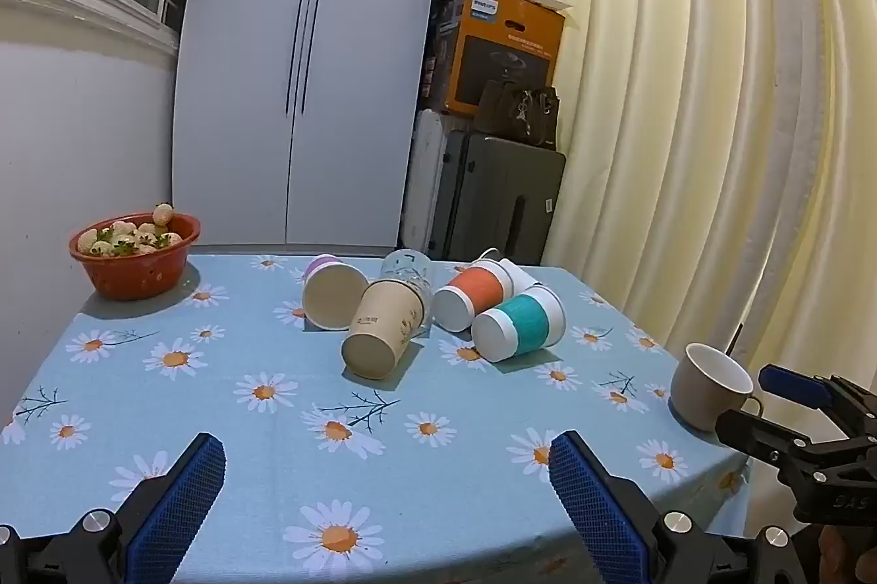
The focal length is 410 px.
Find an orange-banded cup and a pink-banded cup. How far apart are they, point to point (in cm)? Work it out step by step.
Orange-banded cup: pixel (474, 293), depth ≈ 45.7 cm
Pink-banded cup: pixel (329, 293), depth ≈ 42.9 cm
Gap in the image plane ≈ 16.0 cm
Depth gap = 45.7 - 42.9 = 2.8 cm
Distance = √(gap in the image plane² + depth gap²) = √(16.0² + 2.8²) = 16.2 cm
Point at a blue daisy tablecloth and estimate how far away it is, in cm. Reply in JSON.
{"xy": [269, 476], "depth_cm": 26.2}
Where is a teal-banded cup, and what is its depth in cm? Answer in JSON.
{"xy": [520, 323], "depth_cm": 40.9}
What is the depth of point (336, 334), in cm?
44.1
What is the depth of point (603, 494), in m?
0.078
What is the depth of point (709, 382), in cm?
32.1
